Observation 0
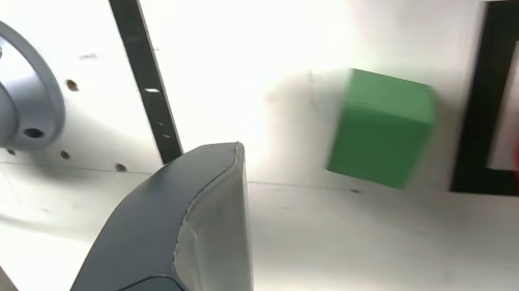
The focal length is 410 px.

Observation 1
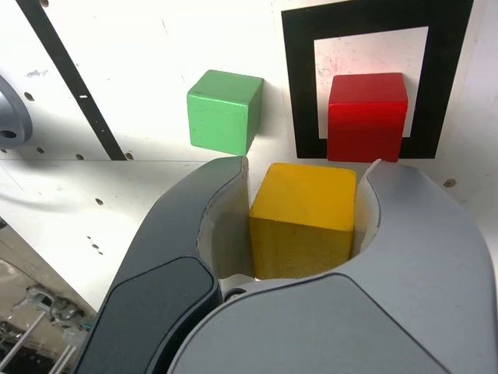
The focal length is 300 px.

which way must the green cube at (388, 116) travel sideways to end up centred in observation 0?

left

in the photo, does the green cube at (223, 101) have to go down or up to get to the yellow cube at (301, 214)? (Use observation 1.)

down

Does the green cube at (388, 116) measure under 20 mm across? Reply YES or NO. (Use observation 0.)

NO.

